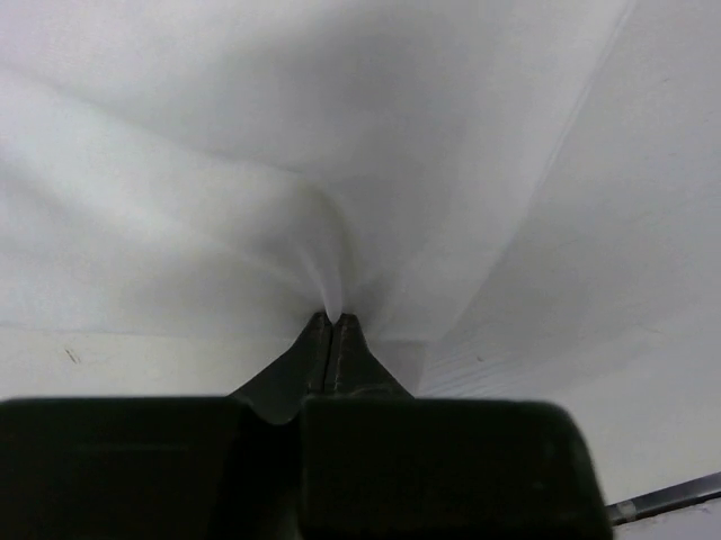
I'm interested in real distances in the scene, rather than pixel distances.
range point (x=667, y=72) to point (x=121, y=304): 0.171 m.
nearest to cam (point (x=578, y=248)|point (x=20, y=93)): Point (x=20, y=93).
camera range to point (x=438, y=160): 0.124 m.
point (x=121, y=304) camera range: 0.141 m.
